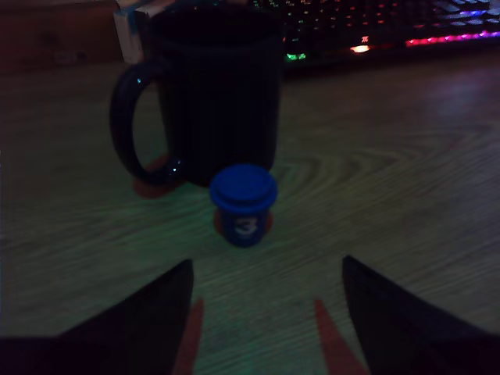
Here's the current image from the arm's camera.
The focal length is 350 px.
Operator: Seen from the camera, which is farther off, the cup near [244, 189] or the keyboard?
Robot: The keyboard
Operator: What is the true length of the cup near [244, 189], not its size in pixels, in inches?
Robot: About 1.8 inches
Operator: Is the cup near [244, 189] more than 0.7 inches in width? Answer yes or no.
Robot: Yes
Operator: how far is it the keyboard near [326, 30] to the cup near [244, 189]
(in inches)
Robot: About 10.1 inches
